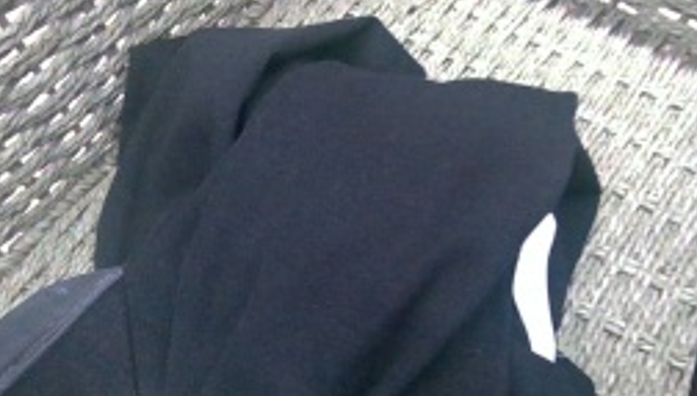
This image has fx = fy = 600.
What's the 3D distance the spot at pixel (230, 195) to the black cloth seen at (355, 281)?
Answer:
1.9 in
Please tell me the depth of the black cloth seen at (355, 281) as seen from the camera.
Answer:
5.7 in
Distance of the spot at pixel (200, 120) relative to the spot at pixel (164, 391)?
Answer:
3.4 in
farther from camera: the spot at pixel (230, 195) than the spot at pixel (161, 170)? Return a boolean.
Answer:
False
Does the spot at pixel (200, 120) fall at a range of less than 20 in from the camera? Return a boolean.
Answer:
True
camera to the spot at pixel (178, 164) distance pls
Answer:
7.9 in
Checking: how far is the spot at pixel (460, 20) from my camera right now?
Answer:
10.7 in
